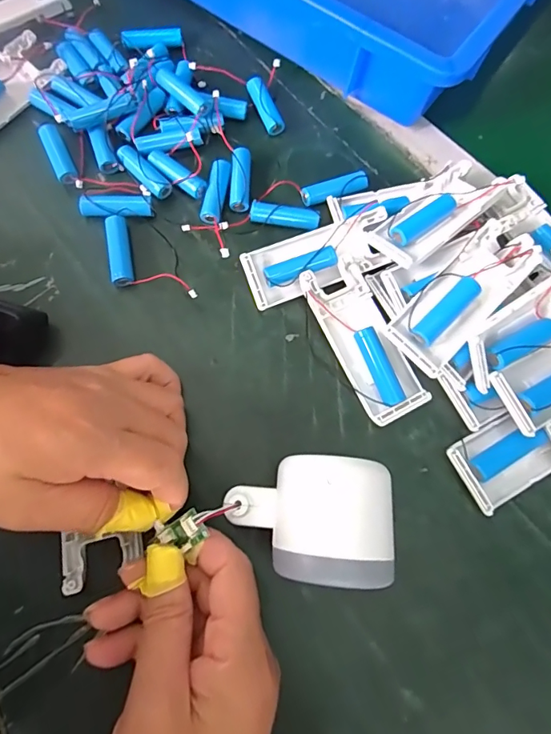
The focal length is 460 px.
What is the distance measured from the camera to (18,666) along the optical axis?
0.827ft

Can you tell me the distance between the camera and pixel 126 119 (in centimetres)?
31.2

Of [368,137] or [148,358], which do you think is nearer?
[148,358]

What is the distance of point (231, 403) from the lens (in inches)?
11.52

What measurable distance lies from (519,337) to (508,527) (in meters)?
0.110

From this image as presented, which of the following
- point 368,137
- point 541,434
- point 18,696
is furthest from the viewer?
point 368,137

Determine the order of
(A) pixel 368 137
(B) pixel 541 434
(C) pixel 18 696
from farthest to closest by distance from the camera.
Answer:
(A) pixel 368 137 → (B) pixel 541 434 → (C) pixel 18 696

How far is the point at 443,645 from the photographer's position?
0.273 meters

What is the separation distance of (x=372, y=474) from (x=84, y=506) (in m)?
0.135

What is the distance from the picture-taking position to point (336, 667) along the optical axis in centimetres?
26.7

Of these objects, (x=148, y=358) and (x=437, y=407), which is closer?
(x=148, y=358)

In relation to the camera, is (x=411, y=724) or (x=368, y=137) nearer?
(x=411, y=724)

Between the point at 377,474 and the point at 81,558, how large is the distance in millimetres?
160

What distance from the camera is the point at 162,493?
0.229m

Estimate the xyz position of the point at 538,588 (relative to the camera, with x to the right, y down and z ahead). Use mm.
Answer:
(145, 117, 284)

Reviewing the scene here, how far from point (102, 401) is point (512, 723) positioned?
263mm

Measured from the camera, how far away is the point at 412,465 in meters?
0.294

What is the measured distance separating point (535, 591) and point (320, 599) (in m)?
0.120

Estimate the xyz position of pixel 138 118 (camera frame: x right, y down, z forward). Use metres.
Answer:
(-0.105, -0.191, 0.316)

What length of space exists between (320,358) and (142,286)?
128mm

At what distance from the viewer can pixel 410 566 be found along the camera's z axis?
280 mm

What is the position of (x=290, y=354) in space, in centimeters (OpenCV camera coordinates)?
(0.9, -1.3, 30.2)

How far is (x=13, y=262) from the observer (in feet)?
0.968
